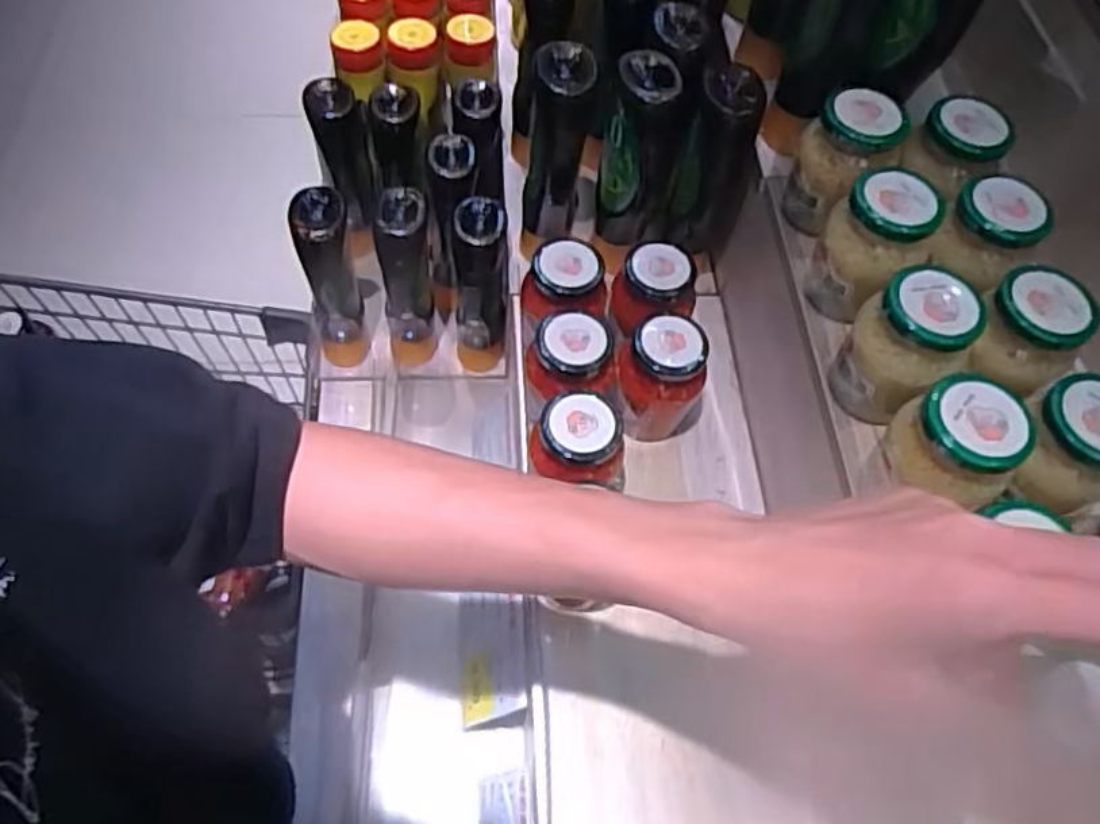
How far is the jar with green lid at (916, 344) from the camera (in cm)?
52.4
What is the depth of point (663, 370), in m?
0.641
